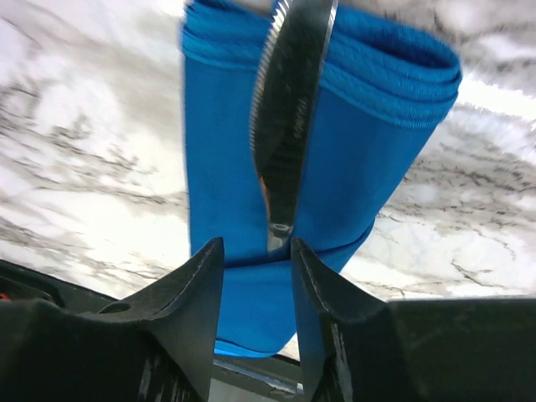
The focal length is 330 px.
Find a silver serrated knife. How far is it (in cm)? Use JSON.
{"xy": [302, 25], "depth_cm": 9.5}
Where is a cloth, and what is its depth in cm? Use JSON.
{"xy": [391, 79], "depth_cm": 9.5}
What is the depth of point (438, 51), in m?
0.097
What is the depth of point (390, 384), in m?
0.037
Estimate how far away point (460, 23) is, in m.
0.100
